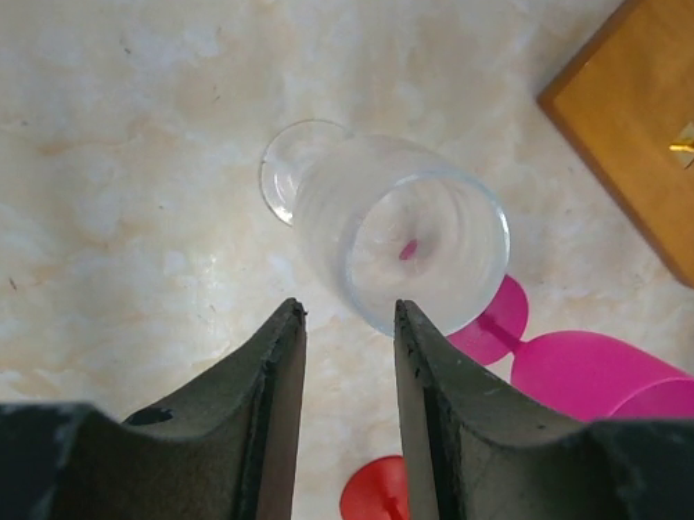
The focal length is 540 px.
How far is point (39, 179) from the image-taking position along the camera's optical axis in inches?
11.61

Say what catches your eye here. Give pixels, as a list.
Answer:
- clear glass [398,238]

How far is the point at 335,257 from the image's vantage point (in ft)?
0.57

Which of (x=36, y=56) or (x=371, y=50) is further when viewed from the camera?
(x=371, y=50)

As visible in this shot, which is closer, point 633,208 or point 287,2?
point 287,2

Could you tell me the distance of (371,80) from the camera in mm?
327

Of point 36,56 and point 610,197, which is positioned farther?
point 610,197

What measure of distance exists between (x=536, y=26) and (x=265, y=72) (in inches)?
7.06

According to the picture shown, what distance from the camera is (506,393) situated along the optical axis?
8.6 centimetres

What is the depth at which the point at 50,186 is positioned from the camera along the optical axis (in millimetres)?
297

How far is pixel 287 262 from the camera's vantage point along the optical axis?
34.6cm

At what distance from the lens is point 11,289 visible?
30.7 cm

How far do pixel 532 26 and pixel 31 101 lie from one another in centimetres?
30.2

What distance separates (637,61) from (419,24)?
15.0 centimetres

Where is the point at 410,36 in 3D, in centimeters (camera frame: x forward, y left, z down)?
(32.6, -3.9, -13.7)

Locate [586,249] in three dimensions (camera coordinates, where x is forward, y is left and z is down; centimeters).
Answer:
(40.5, -18.0, -0.8)

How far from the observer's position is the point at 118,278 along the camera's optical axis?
322 millimetres

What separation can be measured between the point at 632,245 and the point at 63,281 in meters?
0.40
